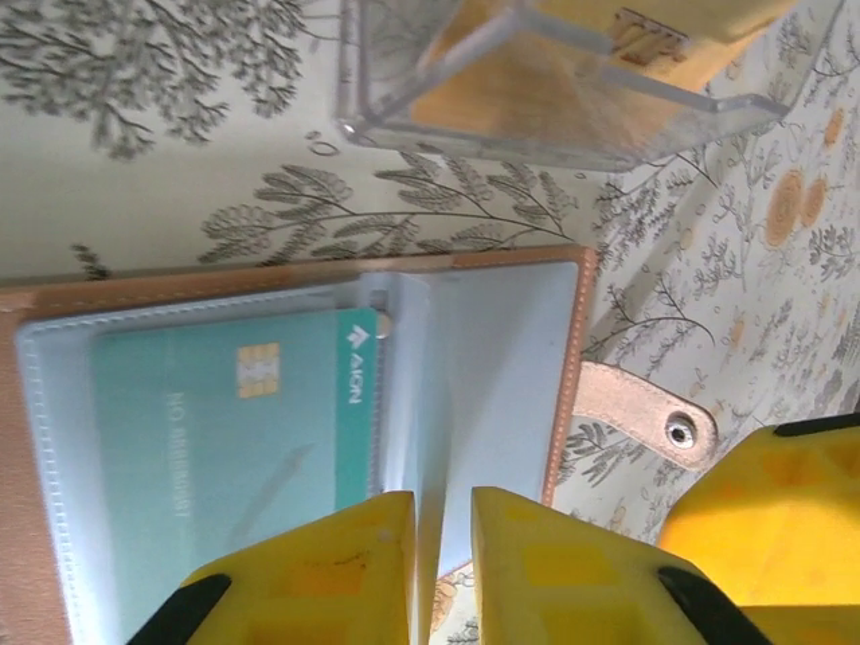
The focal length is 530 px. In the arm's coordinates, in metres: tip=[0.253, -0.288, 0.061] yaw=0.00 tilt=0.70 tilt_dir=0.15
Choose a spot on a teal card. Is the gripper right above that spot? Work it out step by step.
Teal card: at (215, 444)
Going straight down, the gripper lands at: (335, 427)
Offset right in the picture: about -0.026 m
Offset up in the picture: about 0.006 m (measured in the arm's xy plane; from this camera angle, the point appears below the landing spot)
Picture right, in the arm's axes = (cos(yaw), sin(yaw)) = (cos(0.00), sin(0.00)) = (1.000, 0.000)
Picture up, in the arm's axes = (-sin(yaw), cos(yaw)) = (0.000, 1.000)
Move = offset right * picture right + offset up * picture up = -0.026 * (1.000, 0.000) + 0.006 * (0.000, 1.000) = (-0.026, 0.006) m
New position = tip + move = (0.253, -0.288) + (-0.026, 0.006) = (0.227, -0.282) m
Length of the move = sqrt((-0.026)^2 + 0.006^2) = 0.027 m
Lined up (within 0.02 m)? 0.027 >= 0.02, so no
